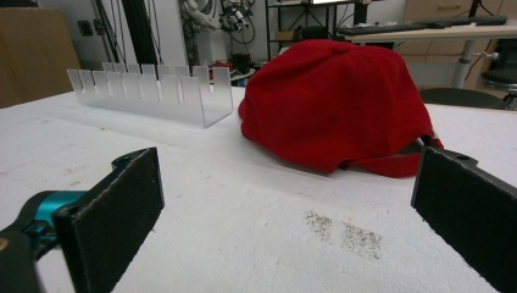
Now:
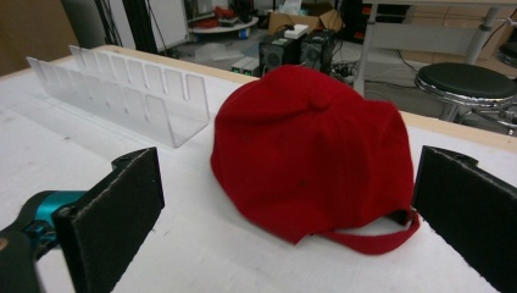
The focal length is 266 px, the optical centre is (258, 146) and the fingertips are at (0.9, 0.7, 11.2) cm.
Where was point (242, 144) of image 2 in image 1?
[274, 94]
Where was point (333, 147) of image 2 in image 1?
[358, 77]
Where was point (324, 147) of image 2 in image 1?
[351, 78]
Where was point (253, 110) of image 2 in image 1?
[282, 65]
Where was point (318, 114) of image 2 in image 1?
[342, 55]
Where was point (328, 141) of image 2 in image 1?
[353, 75]
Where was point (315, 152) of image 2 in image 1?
[342, 85]
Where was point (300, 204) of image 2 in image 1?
[332, 139]
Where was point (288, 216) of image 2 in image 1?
[322, 149]
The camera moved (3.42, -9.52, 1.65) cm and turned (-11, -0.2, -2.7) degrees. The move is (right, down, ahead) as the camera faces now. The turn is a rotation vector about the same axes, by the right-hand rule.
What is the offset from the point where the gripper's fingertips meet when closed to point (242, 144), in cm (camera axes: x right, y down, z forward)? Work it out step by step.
In image 1: (274, 94)
Lens distortion: small
With the camera's turn undone = (274, 94) rotated by (11, 0.2, 2.7) degrees = (280, 39)
Disparity in y = 39 - 144 = -105 px
Pixels from centre = 39 - 146 = -107 px
Depth = (focal length * move down - pixels from centre * move ahead) / disparity = (266 * (-9.52) - (-107) * 1.65) / (-105) = (-2532.32 - (-176.55)) / (-105) = -2355.77 / (-105) = 22.4 cm
Right of the camera = (x - centre x) * depth / focal length = (242 - 258) * 22.4 / 266 = -1.3 cm
Down from the camera = (y - centre y) * depth / focal length = (144 - 146) * 22.4 / 266 = -0.2 cm
Offset = (right, down, depth) - fingertips = (-1.3, -0.2, 22.4) - (0.9, 0.7, 11.2) = (-2.2, -0.9, 11.2) cm
Between the fingers? no
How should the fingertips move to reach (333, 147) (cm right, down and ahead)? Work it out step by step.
In image 1: (358, 77)
Lens distortion: small
With the camera's turn undone = (358, 77) rotated by (11, 0.2, 2.7) degrees = (371, 24)
Disparity in y = 24 - 147 = -123 px
Pixels from centre = 24 - 146 = -122 px
Depth = (focal length * move down - pixels from centre * move ahead) / disparity = (266 * (-9.52) - (-122) * 1.65) / (-123) = (-2532.32 - (-201.3)) / (-123) = -2331.02 / (-123) = 19.0 cm
Right of the camera = (x - centre x) * depth / focal length = (333 - 258) * 19.0 / 266 = 5.4 cm
Down from the camera = (y - centre y) * depth / focal length = (147 - 146) * 19.0 / 266 = 0.1 cm
Offset = (right, down, depth) - fingertips = (5.4, 0.1, 19.0) - (0.9, 0.7, 11.2) = (4.5, -0.6, 7.8) cm
Between the fingers? no
